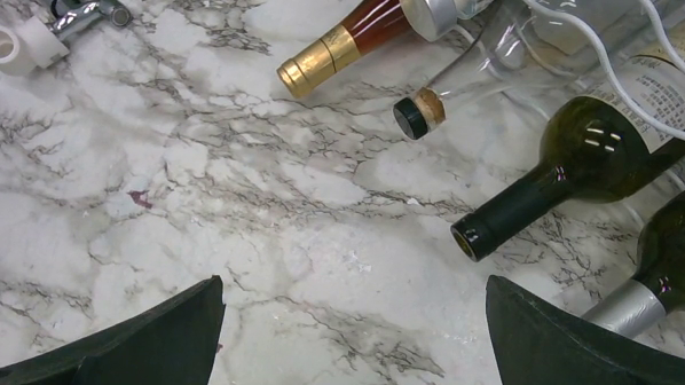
If the dark green bottle seen at 683,273 tows the amber bottle seen at 375,21 behind it, which way is the pair heading in the image, right or left? -> Right.
If a tool sweeps the amber bottle seen at 375,21 rightward in the camera image, does the amber bottle seen at 375,21 get closer to the dark green bottle seen at 683,273? -> Yes.
